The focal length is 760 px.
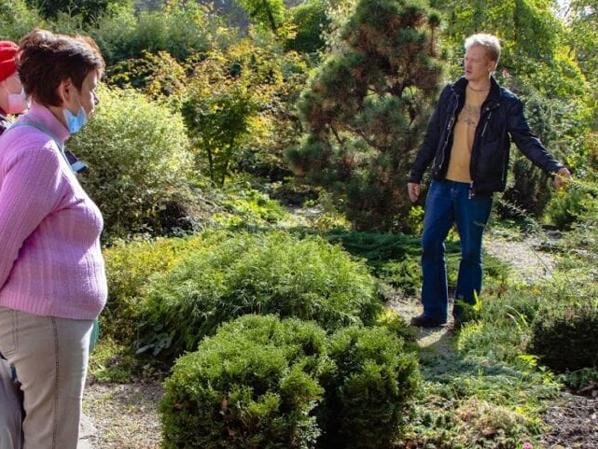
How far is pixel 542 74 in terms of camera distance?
1657 cm

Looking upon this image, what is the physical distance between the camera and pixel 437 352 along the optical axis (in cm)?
491

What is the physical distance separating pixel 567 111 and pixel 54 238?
43.6 feet

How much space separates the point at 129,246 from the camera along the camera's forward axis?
6.17 metres

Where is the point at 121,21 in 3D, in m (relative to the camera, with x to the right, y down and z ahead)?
(-4.19, -4.78, 17.89)

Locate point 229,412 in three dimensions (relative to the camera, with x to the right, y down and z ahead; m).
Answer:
(-0.27, 0.73, 2.94)

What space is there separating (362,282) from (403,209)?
4.17m

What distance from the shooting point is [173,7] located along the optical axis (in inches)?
841

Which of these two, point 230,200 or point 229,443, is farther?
point 230,200

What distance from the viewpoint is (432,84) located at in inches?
353

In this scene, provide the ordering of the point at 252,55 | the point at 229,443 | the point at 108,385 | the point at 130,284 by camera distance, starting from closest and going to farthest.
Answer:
1. the point at 229,443
2. the point at 108,385
3. the point at 130,284
4. the point at 252,55

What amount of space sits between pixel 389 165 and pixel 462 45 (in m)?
7.00

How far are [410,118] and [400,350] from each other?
18.7ft

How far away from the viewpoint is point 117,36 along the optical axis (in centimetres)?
1733

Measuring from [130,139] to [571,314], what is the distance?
4.90 metres

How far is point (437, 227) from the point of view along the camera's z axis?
573cm

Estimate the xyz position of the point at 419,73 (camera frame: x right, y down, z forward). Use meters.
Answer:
(1.37, -1.73, 8.91)

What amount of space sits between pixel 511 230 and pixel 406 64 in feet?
7.91

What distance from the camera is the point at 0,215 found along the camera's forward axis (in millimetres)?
2382

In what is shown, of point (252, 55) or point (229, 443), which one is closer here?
point (229, 443)

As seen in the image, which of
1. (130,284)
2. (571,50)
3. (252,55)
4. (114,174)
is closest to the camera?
(130,284)

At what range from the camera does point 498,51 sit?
5.57 meters

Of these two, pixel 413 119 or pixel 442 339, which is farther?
pixel 413 119
